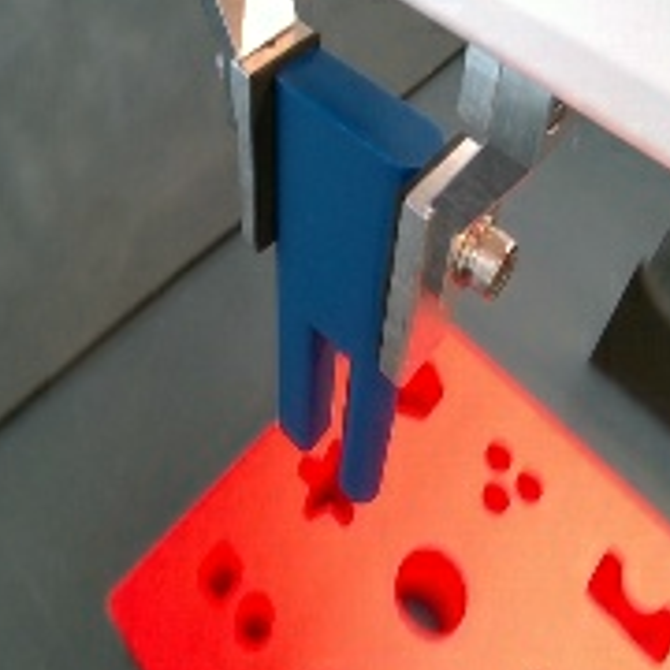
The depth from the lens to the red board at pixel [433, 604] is 31.5 cm.
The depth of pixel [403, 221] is 11.7 cm.
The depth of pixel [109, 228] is 40.3 cm.
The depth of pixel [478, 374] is 35.2 cm.
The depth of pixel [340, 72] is 13.7 cm.
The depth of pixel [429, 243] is 11.6 cm.
